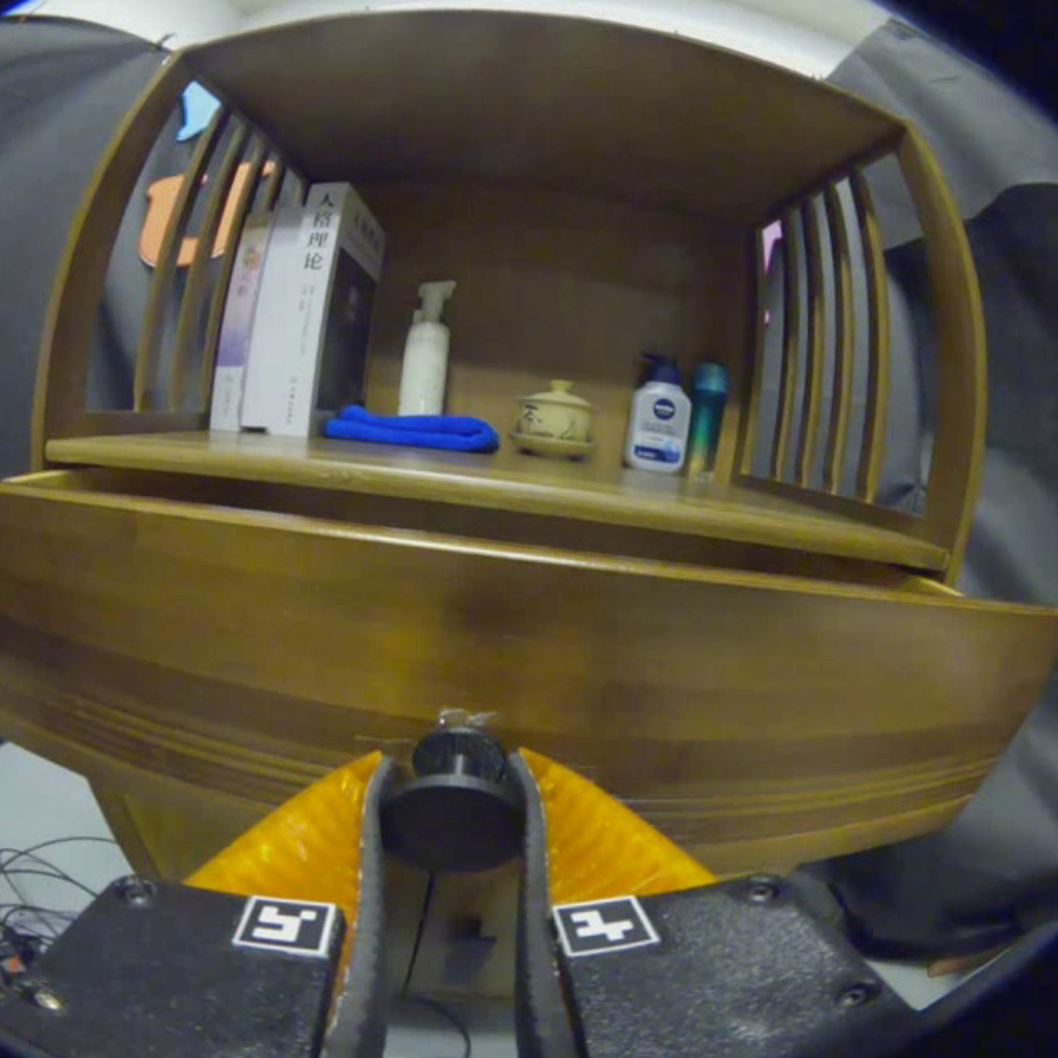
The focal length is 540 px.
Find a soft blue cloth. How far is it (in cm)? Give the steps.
Position in the image: (403, 431)
Opposite edges: (328, 421), (497, 436)
Apparent size = √((497 − 328)² + (436 − 421)²) = 170 px
Physical size ≈ 14.0 cm
Distance from the camera = focal length × physical size ÷ apparent size = 540 × 14.0 ÷ 170 = 44.5 cm
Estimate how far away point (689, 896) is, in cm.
6.2
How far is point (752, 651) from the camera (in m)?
0.140
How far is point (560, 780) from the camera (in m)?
0.122
